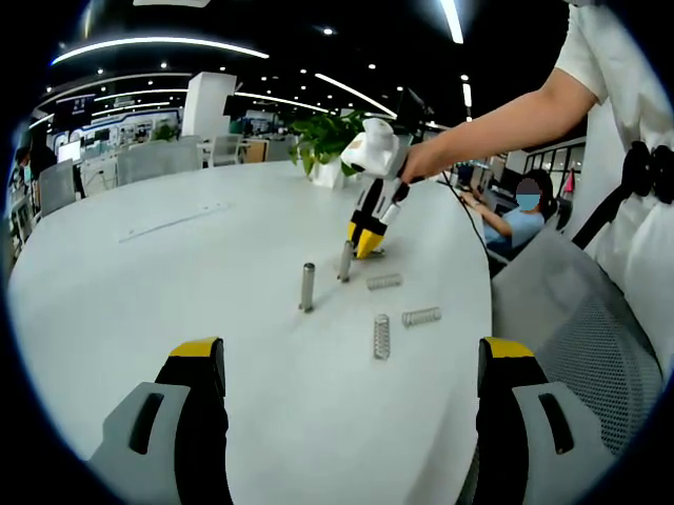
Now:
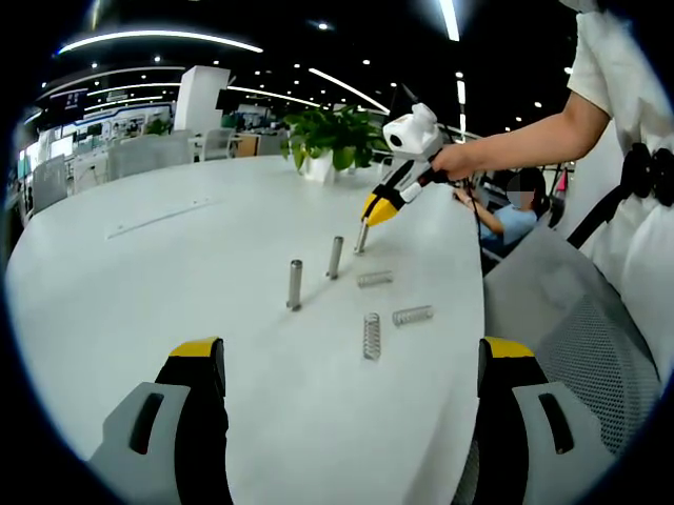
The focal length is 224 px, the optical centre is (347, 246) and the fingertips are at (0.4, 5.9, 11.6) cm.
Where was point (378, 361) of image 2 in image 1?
[387, 361]
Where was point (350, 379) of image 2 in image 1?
[358, 379]
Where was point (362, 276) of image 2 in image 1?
[372, 279]
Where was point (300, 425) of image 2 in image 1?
[308, 424]
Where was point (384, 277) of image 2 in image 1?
[393, 280]
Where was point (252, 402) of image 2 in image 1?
[258, 403]
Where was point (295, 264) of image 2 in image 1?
[308, 267]
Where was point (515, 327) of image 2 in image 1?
[522, 328]
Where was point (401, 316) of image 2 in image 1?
[410, 317]
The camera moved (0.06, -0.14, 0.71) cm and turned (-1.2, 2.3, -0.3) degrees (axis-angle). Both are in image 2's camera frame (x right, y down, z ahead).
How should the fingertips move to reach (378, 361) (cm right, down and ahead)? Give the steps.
Match in image 1: (387, 361)
Lens distortion: too large to triangulate
Depth ≈ 19.0 cm
Right of the camera ≈ 2.9 cm
Down from the camera ≈ 10.9 cm
From the fingertips = (right, down, depth) - fingertips = (2.9, 10.9, 19.0) - (0.4, 5.9, 11.6) = (2.5, 5.0, 7.4) cm
Would closing now pinch that exact spot? no
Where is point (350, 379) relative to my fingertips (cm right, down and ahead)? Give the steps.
Match in image 1: (358, 379)
Lens distortion: too large to triangulate
Depth ≈ 16.8 cm
Right of the camera ≈ 0.2 cm
Down from the camera ≈ 11.4 cm
From the fingertips = (right, down, depth) - fingertips = (0.2, 11.4, 16.8) - (0.4, 5.9, 11.6) = (-0.2, 5.5, 5.2) cm
Would closing now pinch that exact spot? no
